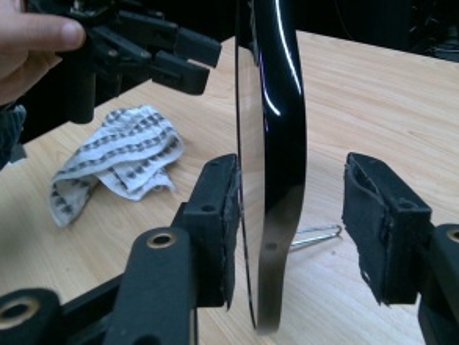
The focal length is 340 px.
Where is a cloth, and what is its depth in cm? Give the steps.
Location: (122, 157)
Endpoints: (52, 180), (179, 137)
Span in pixels = √((179 - 52)² + (180 - 137)²) = 134 px
True span ≈ 13.6 cm
Distance = focal length · true span / span in pixels = 340 · 13.6 / 134 = 34.5 cm
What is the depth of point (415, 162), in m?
0.348
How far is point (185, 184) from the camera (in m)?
0.375
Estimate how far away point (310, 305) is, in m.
0.254
